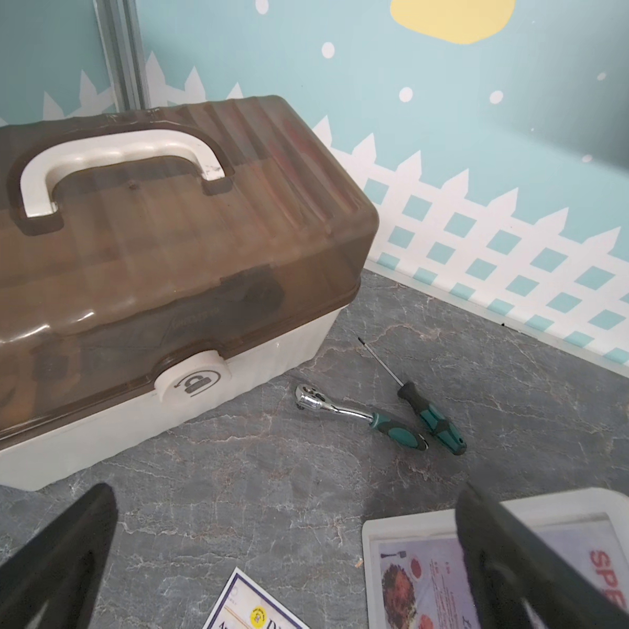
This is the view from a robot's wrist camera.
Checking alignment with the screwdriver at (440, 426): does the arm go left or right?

Right.

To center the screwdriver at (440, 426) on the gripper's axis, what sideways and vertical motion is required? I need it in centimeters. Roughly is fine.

Right: 17 centimeters / down: 20 centimeters.

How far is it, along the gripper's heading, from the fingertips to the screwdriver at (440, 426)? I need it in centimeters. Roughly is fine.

22 centimeters.

